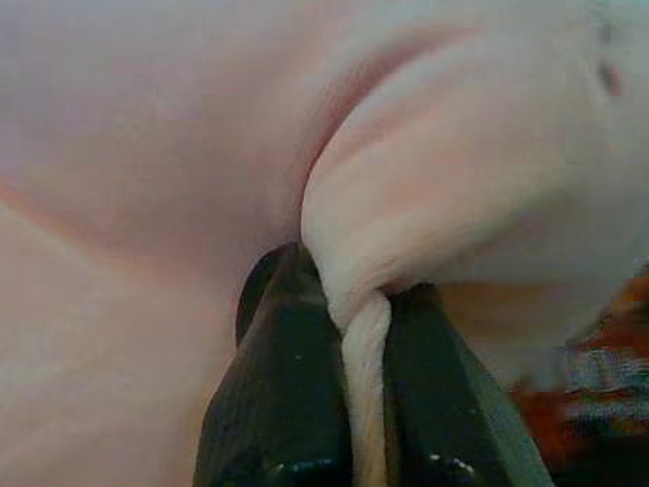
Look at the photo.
How far does the spot at (x=364, y=118) lie from the point of view of this shot in cm?
Answer: 8.4 cm.
Find the depth of the spot at (x=570, y=208). Answer in cm.
Answer: 8.3 cm.
In three-dimensional space, how far apart are the spot at (x=9, y=259) and the spot at (x=185, y=298) in cm?
Answer: 3.9 cm.
Report the depth value at the spot at (x=169, y=269). Answer in cm.
Answer: 10.7 cm.
Measure the spot at (x=164, y=31) to the spot at (x=364, y=118), straight line. Answer in cm.
Answer: 4.5 cm.
